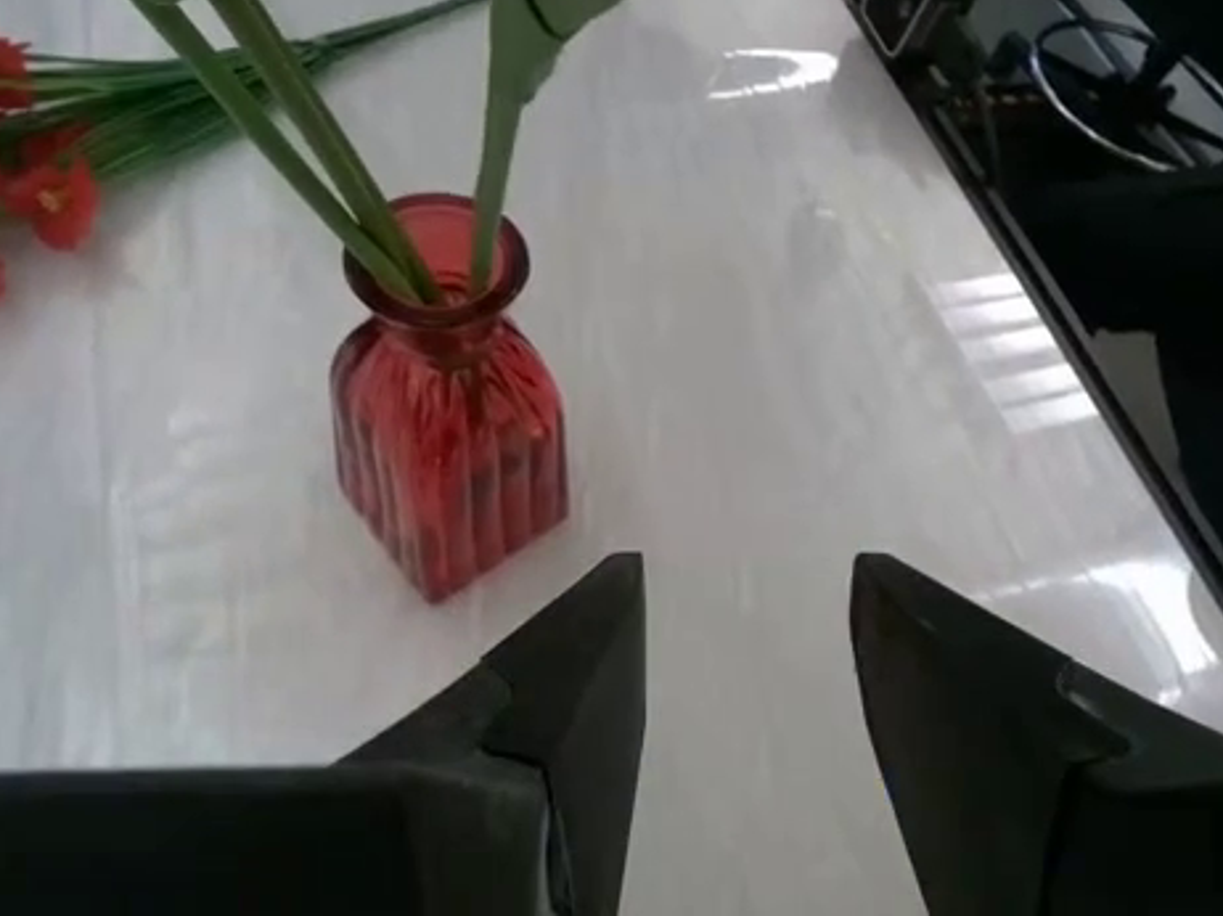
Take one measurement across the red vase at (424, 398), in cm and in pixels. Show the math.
Real size: about 5.5 cm
Edge pixels: (335, 405), (557, 389)
Size in pixels = sqrt((557 - 335)^2 + (405 - 389)^2) = 223 px
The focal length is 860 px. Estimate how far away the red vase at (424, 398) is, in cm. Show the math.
Depth = focal length * real size / size in pixels = 860 * 5.5 / 223 = 21.2 cm
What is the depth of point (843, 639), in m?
0.268
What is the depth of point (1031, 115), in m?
1.849
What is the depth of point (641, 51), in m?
0.401
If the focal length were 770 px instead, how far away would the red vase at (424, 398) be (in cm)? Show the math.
Depth = focal length * real size / size in pixels = 770 * 5.5 / 223 = 19.0 cm
